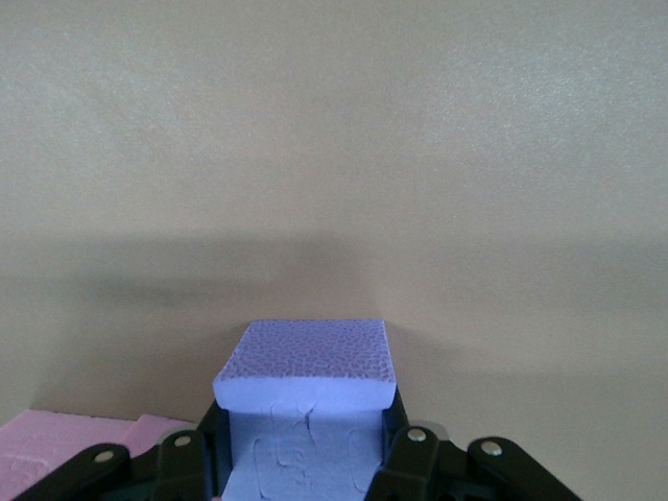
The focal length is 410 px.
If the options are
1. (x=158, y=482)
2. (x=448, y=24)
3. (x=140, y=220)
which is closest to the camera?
(x=158, y=482)

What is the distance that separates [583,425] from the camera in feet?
0.606

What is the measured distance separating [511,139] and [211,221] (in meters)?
0.134

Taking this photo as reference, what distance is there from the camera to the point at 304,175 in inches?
6.92

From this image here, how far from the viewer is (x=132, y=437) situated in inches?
7.23

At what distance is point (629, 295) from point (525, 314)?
0.147 ft

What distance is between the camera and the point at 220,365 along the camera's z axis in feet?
0.634

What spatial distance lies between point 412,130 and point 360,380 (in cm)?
10.4

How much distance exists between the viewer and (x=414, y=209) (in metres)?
0.175

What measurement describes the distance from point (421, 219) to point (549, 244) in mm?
56

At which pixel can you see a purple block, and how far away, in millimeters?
(306, 376), 126 millimeters

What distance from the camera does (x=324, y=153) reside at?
0.174 metres

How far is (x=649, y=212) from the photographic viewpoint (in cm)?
16.8

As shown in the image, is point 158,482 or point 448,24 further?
point 448,24

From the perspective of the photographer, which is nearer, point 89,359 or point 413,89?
point 413,89

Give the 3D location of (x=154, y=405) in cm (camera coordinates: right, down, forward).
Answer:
(-9.0, 7.6, 20.0)

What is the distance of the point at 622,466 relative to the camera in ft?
0.612

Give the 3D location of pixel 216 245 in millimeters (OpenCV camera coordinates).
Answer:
(-55, -3, 184)
